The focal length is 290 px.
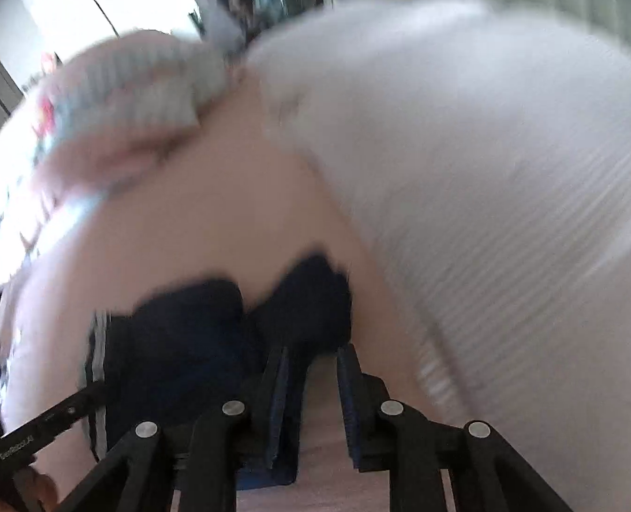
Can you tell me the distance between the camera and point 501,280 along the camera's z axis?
0.498ft

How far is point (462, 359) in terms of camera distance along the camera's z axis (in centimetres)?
13.5

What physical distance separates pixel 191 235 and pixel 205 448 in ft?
0.854

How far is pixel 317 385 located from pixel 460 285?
10.3cm

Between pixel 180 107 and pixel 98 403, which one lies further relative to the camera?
pixel 180 107

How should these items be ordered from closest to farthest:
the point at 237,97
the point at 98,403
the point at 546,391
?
the point at 546,391
the point at 98,403
the point at 237,97

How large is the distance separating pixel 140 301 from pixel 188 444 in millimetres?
244

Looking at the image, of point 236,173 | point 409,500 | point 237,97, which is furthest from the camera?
point 237,97

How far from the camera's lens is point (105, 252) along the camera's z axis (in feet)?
1.185

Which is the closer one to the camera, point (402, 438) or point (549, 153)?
point (402, 438)

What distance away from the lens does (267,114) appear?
0.403 m

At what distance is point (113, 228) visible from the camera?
0.395 m

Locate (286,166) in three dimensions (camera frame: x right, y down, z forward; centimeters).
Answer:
(-3.0, -9.5, 29.5)

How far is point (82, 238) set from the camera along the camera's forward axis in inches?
17.95

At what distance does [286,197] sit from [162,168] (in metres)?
0.316

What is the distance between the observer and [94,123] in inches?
14.63

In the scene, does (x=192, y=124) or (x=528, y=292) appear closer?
(x=528, y=292)

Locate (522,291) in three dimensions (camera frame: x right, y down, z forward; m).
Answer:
(0.125, 0.019, 0.143)

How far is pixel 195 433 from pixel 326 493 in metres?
0.100

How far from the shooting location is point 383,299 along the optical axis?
17.2 cm

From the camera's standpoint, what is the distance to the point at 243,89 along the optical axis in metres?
0.551

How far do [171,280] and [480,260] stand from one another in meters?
0.262

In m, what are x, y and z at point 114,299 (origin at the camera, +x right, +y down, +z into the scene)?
(-0.236, 0.046, 0.281)
